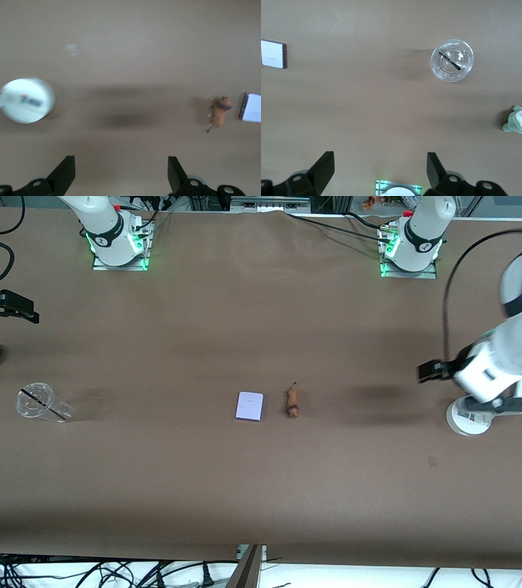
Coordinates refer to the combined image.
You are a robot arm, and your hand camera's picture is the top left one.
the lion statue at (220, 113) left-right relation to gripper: Right.
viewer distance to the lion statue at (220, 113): 45 centimeters.
